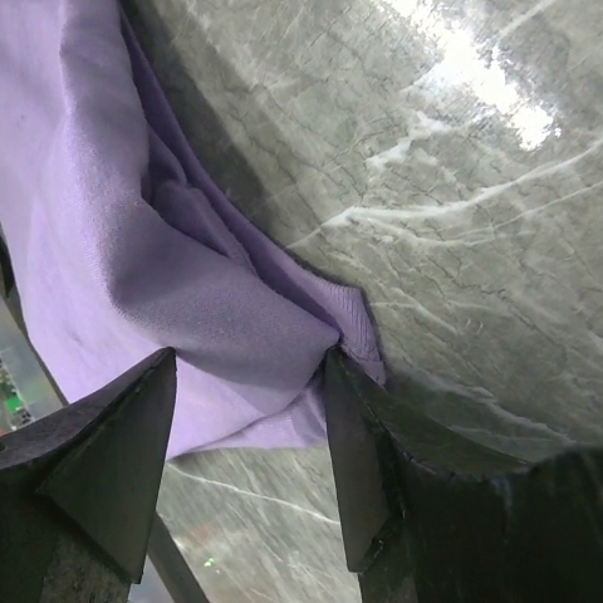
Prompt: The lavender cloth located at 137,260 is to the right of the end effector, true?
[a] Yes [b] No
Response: [b]

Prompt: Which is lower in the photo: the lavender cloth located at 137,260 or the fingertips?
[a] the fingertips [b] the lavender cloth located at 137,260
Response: [a]

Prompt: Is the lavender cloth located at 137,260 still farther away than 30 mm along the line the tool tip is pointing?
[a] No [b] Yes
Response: [a]

